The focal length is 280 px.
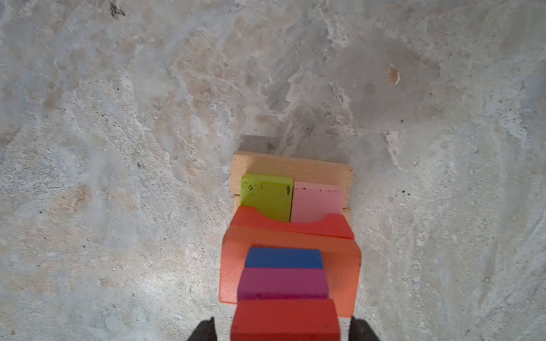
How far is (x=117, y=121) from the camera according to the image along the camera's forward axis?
0.629ft

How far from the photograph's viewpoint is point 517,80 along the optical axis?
0.17 meters

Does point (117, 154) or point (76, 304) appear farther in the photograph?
point (76, 304)

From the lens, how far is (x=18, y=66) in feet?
0.62

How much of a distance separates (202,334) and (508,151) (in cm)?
20.6

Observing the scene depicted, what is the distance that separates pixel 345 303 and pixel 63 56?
21.5 cm

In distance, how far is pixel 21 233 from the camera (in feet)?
0.69

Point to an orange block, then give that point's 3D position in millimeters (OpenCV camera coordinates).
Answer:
(342, 275), at (30, 43, 121)

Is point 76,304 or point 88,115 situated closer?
point 88,115

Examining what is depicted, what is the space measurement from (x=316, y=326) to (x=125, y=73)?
0.18 metres

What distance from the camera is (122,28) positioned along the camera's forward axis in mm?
182

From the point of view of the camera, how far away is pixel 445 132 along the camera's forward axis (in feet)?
0.59

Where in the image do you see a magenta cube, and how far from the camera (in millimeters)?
(282, 282), 96 millimeters

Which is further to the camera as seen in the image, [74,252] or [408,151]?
[74,252]

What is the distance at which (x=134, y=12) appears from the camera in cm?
18.0

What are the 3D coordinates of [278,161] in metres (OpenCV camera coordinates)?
(0.003, -0.005, 0.179)

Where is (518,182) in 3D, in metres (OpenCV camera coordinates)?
(0.162, 0.008, 0.182)

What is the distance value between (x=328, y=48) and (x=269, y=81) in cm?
4.1

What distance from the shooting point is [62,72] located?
7.43 inches
